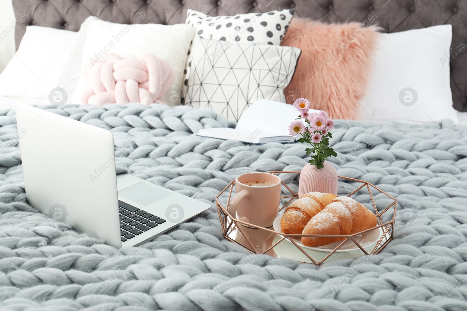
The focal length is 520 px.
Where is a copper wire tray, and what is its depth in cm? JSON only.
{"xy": [280, 236], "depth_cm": 98.8}
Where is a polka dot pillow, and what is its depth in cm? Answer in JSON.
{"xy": [238, 31], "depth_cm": 186.3}
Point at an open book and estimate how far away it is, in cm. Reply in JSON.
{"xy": [259, 124], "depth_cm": 144.2}
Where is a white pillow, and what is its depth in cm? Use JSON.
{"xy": [139, 44], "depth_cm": 185.9}
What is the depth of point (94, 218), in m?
0.96
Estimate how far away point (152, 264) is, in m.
0.91
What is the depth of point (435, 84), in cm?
176.1
